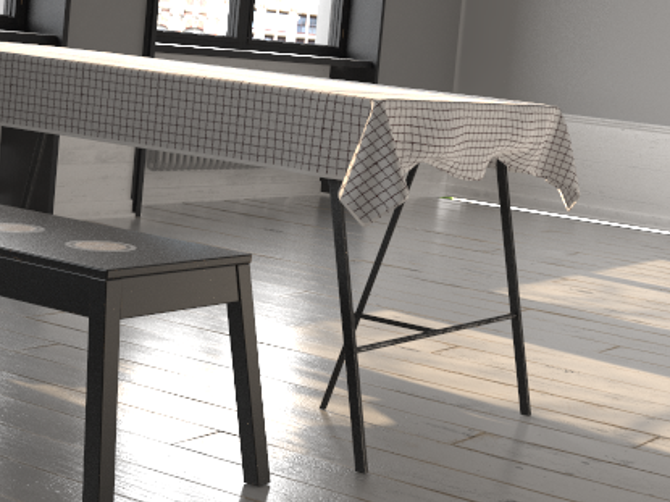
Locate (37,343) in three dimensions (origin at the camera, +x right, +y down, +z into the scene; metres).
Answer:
(-0.79, 0.24, 4.03)

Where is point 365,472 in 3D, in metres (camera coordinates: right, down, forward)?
(0.07, 0.46, 3.04)

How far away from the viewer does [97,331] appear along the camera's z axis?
259 cm

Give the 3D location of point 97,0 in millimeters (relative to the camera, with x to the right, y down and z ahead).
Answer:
(-1026, -1093, 6341)

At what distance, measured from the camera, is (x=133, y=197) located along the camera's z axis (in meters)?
6.69

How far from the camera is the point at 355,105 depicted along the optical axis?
2.94 metres

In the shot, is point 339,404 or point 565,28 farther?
point 565,28

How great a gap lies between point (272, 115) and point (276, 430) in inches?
29.1

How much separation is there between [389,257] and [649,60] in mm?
2695

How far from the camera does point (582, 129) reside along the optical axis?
8.28 m

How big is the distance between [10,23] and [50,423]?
3.35 m

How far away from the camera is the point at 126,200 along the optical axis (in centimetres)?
667

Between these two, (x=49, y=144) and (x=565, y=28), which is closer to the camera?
(x=49, y=144)

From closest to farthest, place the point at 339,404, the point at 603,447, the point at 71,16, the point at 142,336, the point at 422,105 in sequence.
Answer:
the point at 422,105
the point at 603,447
the point at 339,404
the point at 142,336
the point at 71,16

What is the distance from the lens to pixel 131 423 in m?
3.31

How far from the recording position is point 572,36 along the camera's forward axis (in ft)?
27.1

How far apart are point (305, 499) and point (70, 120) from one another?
1.12 meters

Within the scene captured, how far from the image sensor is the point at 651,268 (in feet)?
21.1

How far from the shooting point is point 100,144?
650 centimetres

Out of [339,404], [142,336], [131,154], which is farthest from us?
[131,154]

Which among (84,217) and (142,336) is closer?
(142,336)

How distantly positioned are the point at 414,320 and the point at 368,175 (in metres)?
1.91

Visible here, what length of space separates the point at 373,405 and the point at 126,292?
3.72ft
